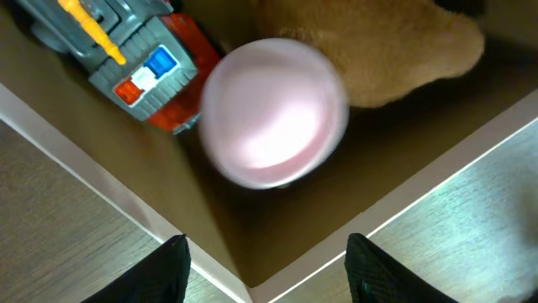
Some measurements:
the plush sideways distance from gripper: right 2 inches
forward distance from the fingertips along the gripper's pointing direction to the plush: 2 inches
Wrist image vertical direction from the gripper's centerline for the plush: up
